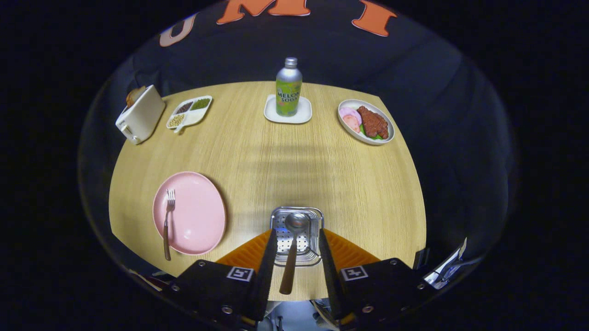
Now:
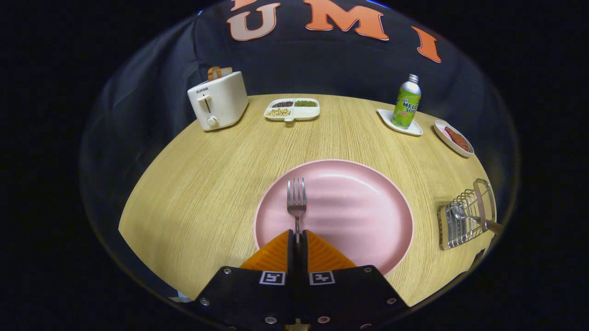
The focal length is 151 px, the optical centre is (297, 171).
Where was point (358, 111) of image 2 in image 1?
[247, 102]
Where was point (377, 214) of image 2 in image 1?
[210, 211]
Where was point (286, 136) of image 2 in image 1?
[176, 145]
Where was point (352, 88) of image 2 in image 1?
[259, 71]
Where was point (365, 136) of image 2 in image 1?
[232, 135]
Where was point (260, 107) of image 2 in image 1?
[171, 111]
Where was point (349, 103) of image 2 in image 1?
[247, 90]
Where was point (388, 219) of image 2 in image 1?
[217, 215]
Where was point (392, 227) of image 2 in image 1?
[219, 221]
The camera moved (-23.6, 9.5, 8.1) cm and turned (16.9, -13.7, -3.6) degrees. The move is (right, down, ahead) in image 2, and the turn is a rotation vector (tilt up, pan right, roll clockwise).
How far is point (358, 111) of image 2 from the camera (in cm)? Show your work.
Same point in image 1: (247, 102)
Lens distortion: too large to triangulate
Estimated depth ~ 42.9 cm
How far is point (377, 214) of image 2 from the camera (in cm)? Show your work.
Same point in image 1: (210, 211)
Lens distortion: too large to triangulate
Estimated depth ~ 18.3 cm
